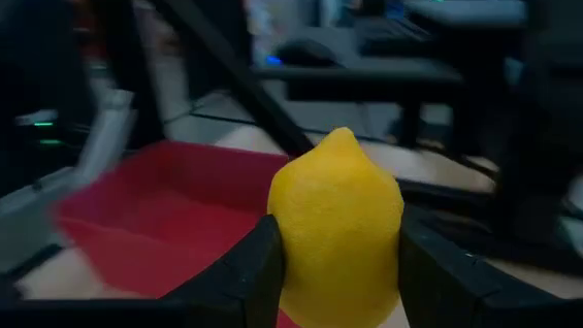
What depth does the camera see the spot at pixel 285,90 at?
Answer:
0.495 m
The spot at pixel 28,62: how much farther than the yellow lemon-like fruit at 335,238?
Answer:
0.355 m
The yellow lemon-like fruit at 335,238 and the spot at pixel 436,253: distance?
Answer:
0.026 m
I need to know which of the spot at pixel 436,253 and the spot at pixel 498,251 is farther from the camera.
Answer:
the spot at pixel 498,251
